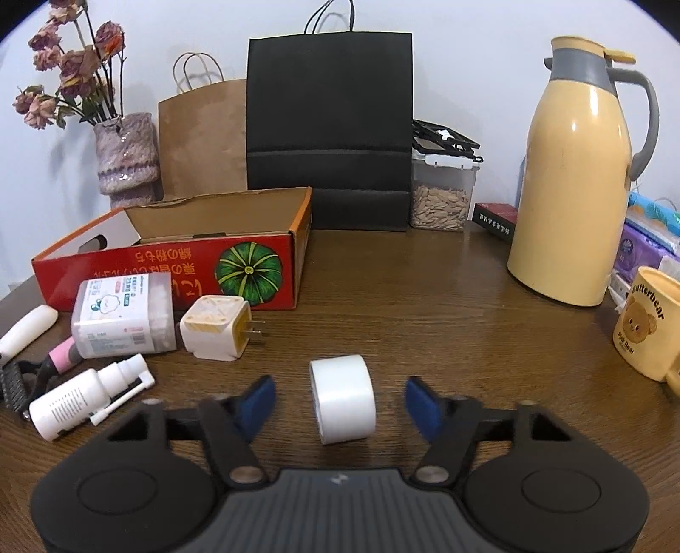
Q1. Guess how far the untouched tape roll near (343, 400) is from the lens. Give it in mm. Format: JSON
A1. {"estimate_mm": 140}

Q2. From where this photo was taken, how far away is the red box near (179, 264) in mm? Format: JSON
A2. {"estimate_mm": 249}

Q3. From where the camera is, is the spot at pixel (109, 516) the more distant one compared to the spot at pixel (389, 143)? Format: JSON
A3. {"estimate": false}

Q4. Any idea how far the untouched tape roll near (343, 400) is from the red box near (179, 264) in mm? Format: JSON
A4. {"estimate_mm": 196}

